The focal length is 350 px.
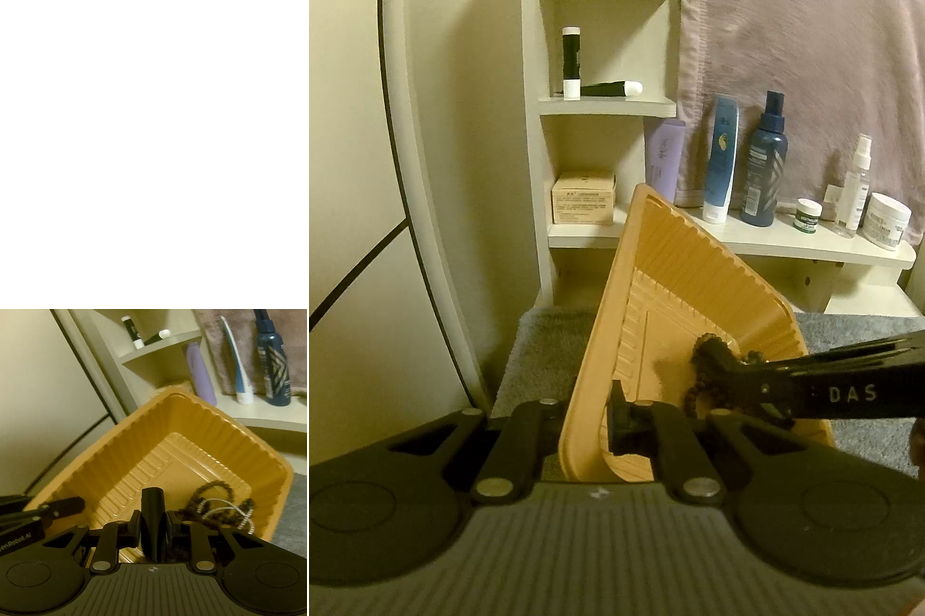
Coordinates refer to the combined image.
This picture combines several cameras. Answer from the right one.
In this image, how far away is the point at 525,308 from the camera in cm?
52.0

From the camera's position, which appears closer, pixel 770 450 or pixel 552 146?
pixel 770 450

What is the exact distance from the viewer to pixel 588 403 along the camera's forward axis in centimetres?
11.0

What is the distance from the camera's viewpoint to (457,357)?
1.678 feet

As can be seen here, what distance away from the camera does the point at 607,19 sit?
276 millimetres

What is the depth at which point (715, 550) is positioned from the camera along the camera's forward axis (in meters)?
0.043

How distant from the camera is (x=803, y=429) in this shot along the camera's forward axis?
0.765ft

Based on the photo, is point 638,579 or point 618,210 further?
point 618,210

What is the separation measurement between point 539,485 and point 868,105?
19.49 inches

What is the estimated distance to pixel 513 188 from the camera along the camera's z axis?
0.403 meters

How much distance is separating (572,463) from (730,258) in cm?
26.9

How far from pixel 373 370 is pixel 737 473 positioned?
374 millimetres

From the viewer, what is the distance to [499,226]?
1.422 ft

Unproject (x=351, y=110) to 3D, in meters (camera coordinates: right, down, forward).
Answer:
(-0.249, -0.187, 0.220)

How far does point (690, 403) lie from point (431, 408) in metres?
0.373

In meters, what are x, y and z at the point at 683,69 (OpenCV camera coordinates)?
(0.072, -0.246, 0.298)

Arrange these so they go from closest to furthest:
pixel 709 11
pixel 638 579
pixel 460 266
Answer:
pixel 638 579 < pixel 709 11 < pixel 460 266
